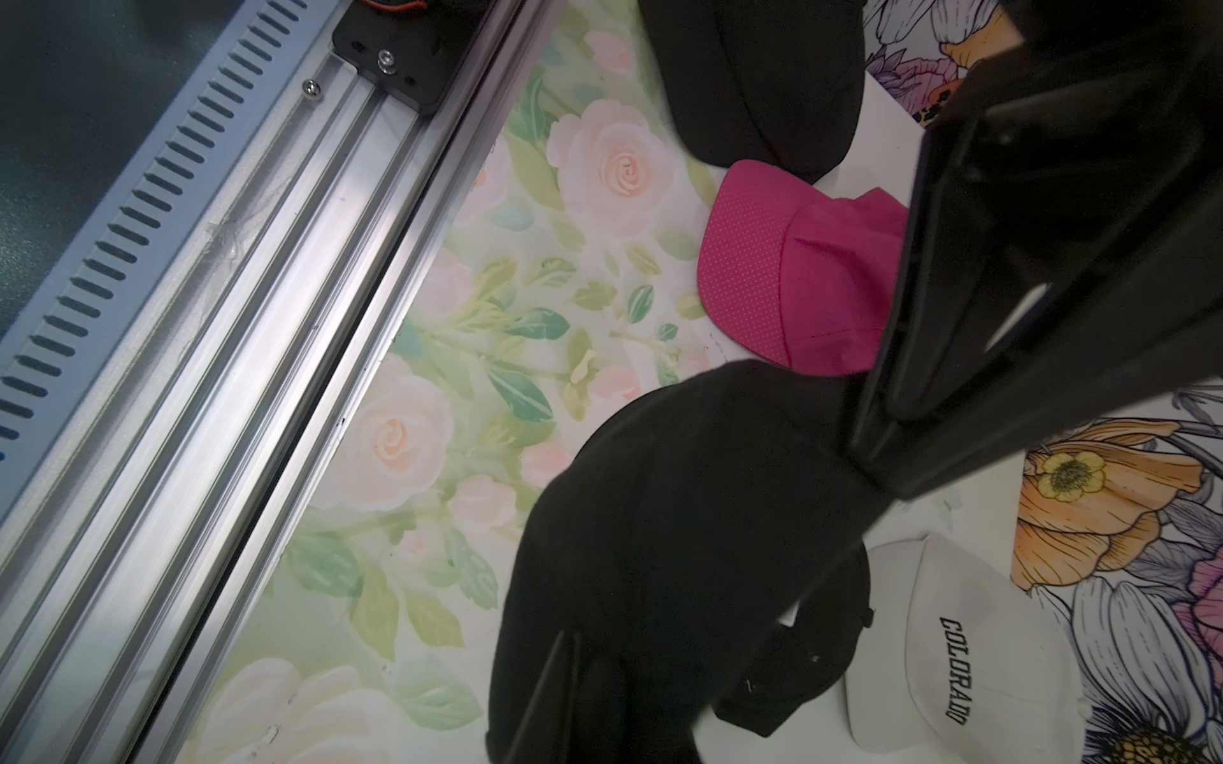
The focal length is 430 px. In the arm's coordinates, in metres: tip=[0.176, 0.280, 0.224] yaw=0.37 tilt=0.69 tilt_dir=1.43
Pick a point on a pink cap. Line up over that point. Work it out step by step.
Pink cap: at (793, 265)
Spot straight below the gripper: (484, 517)
Offset right in the picture: about 0.245 m
Offset up in the picture: about 0.191 m
Picture right, in the arm's axes = (cos(yaw), sin(yaw)) = (cos(0.37), sin(0.37)) = (0.932, 0.362)
Picture up, in the arm's axes = (-sin(yaw), cos(yaw)) = (-0.362, 0.932)
Move = offset right * picture right + offset up * picture up = 0.245 * (0.932, 0.362) + 0.191 * (-0.362, 0.932) = (0.159, 0.267) m
Target = tip + move = (0.176, 0.280) + (0.159, 0.267) = (0.335, 0.547) m
Distance to move = sqrt(0.159^2 + 0.267^2) = 0.311 m
Lined up to begin with (within 0.02 m)? 0.311 >= 0.02, so no
